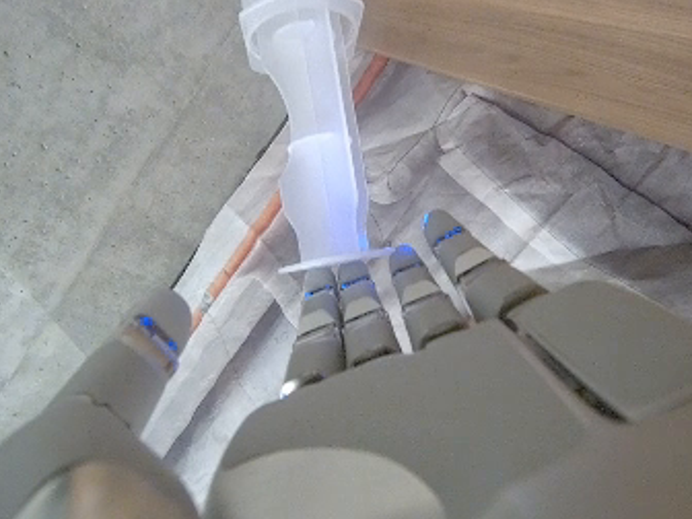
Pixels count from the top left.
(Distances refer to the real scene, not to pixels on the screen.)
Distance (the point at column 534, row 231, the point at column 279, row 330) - 0.402 meters.
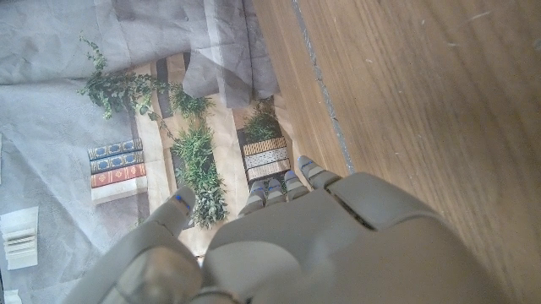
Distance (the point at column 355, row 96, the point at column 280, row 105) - 0.345 meters.
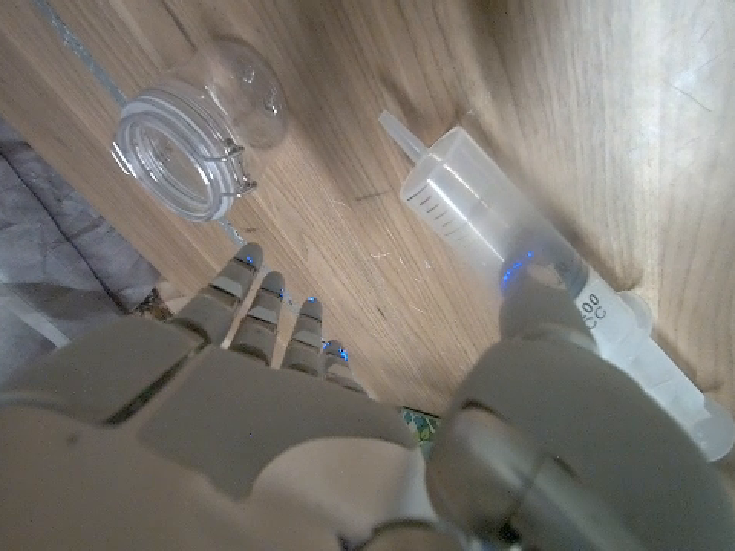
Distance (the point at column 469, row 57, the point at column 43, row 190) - 0.556 meters.
